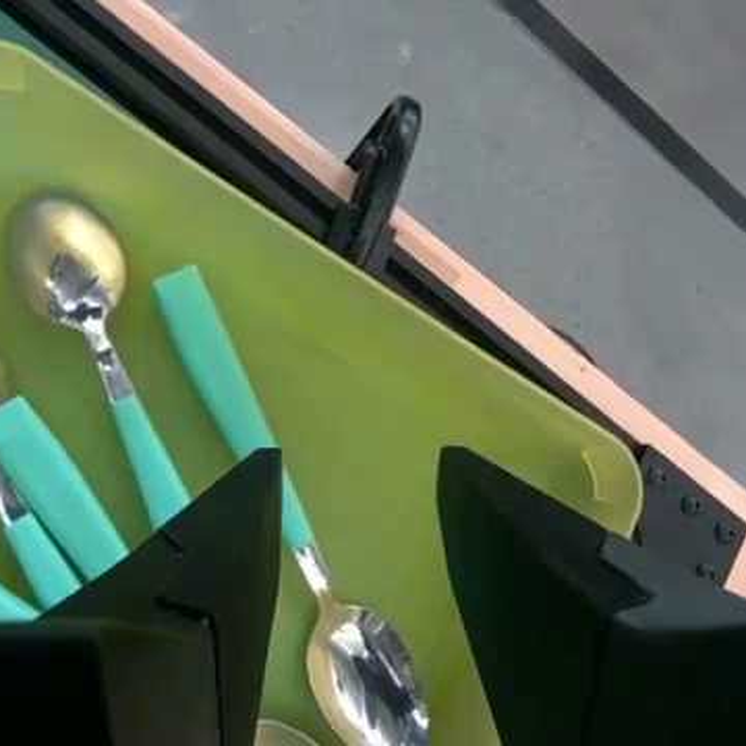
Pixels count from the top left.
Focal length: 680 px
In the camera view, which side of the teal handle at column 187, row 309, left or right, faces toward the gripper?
right
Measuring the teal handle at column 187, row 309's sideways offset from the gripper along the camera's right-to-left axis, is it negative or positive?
positive
